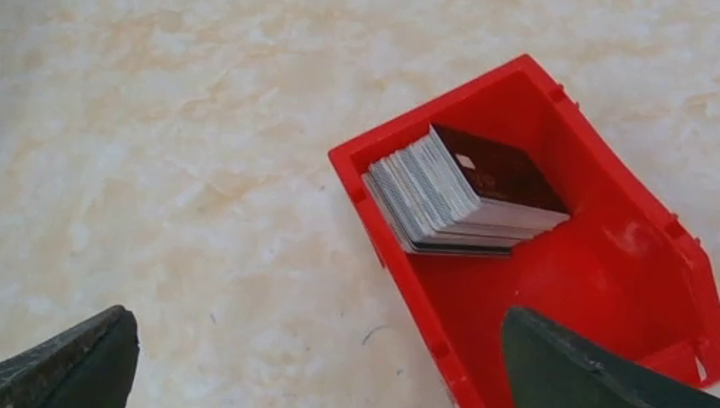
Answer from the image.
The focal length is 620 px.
Looking at the credit cards located at (x=461, y=191) and the spot at pixel (x=46, y=397), the camera sits closer to the spot at pixel (x=46, y=397).
The distance separating the red bin located at (x=605, y=300) and the credit cards located at (x=461, y=191) is roughly 0.104 m.
Out of the spot at pixel (x=100, y=400) and the red bin located at (x=605, y=300), the one further from the camera is the red bin located at (x=605, y=300).
The spot at pixel (x=275, y=353) appears at a camera distance of 0.363 m.
Measured from the camera, the spot at pixel (x=217, y=353) is 0.371 m away.
The segment joining the spot at pixel (x=538, y=186) and the spot at pixel (x=275, y=353) has a length of 0.181 m.
The spot at pixel (x=705, y=228) lies at roughly 0.346 m from the camera.
The spot at pixel (x=538, y=186) appears at a camera distance of 0.354 m.
